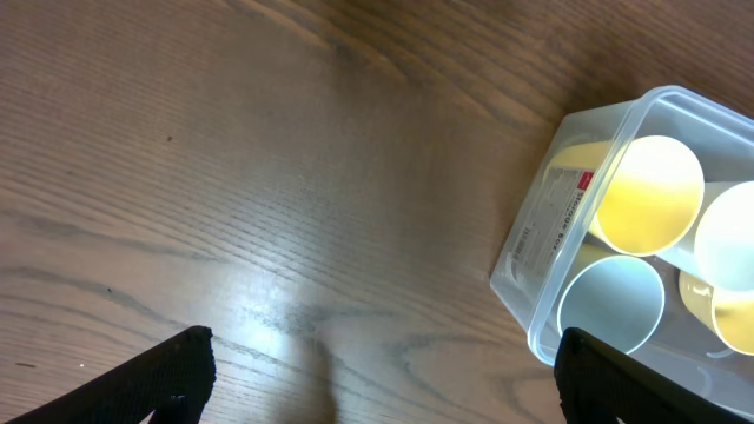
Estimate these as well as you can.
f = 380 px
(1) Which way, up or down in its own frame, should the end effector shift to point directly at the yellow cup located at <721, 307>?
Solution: Down.
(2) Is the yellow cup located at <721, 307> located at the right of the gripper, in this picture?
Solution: Yes.
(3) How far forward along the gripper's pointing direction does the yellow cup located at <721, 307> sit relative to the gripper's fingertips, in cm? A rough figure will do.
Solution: 18 centimetres.
